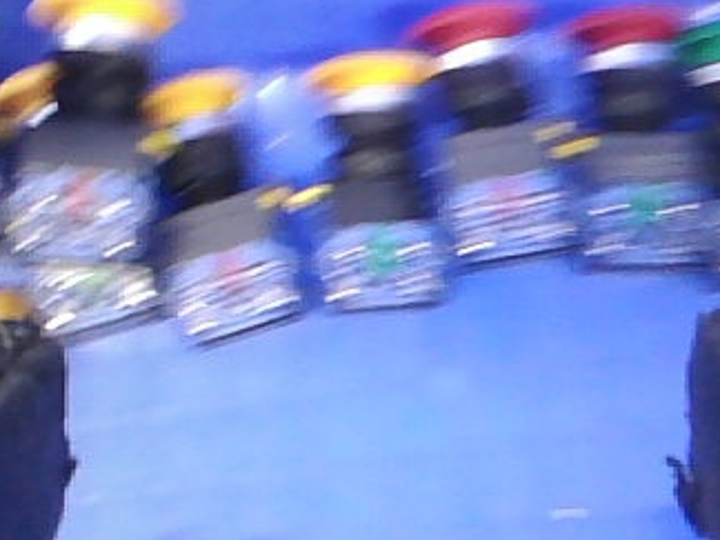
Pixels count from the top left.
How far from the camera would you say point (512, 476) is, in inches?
12.8

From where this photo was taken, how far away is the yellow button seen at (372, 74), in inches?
12.4

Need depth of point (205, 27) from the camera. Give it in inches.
13.8

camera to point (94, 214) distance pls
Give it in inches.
11.2

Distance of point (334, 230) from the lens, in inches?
12.2

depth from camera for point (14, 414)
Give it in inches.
3.7

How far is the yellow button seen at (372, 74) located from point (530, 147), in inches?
2.0

